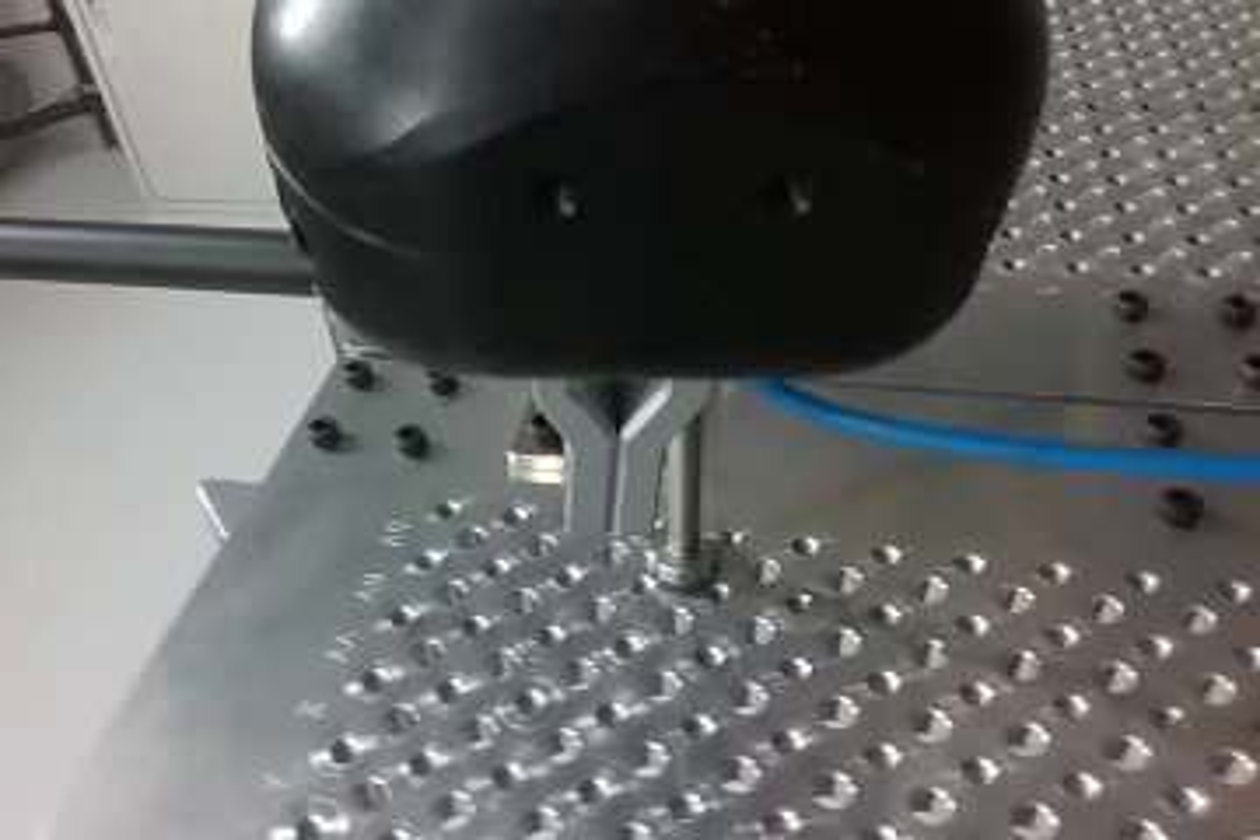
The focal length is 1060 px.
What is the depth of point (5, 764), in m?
1.137
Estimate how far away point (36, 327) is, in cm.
169.8
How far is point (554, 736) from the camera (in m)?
0.246
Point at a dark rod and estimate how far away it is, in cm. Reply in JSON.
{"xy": [243, 260], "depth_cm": 48.9}
